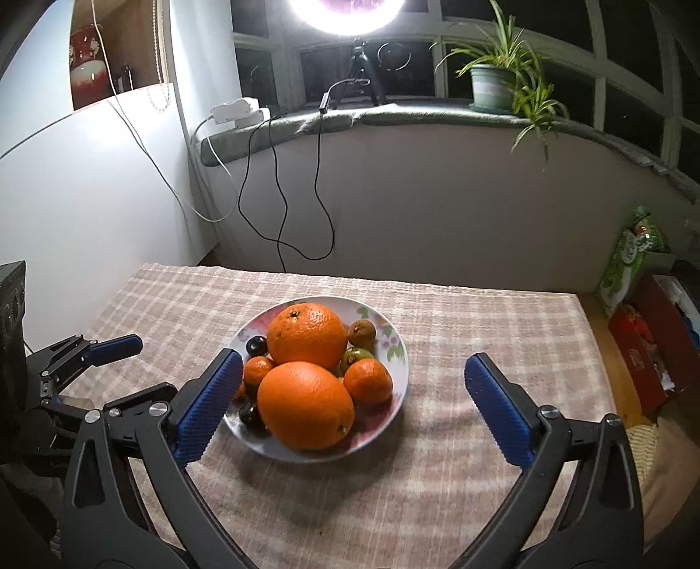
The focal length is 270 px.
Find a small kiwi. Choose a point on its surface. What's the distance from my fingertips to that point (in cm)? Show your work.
Where the fingertips would meet: pixel (353, 351), depth ~ 12.9 cm
Small kiwi: pixel (363, 332), depth ~ 24.1 cm
Forward = object depth - fingertip depth = 24.1 - 12.9 = 11.2 cm
Right of the fingertips ~ 1.0 cm
Down from the fingertips ~ 1.4 cm
Total distance = sqrt(forward**2 + right**2 + down**2) = sqrt(11.2**2 + 1.0**2 + 1.4**2) = 11.3 cm
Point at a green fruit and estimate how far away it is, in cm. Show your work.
Pixel: (348, 356)
Edges: (340, 365), (367, 350)
Size in the image = sqrt((367 - 340)**2 + (365 - 350)**2) = 31 px
Actual size ~ 2.7 cm
Depth = focal length * actual size / size in the image = 270 * 2.7 / 31 = 23.5 cm
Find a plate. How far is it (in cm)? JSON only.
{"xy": [390, 348], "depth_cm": 24.1}
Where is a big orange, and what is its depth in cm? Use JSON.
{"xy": [305, 405], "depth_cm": 15.5}
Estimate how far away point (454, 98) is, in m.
0.956
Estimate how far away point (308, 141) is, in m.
0.518
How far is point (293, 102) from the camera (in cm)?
110.0
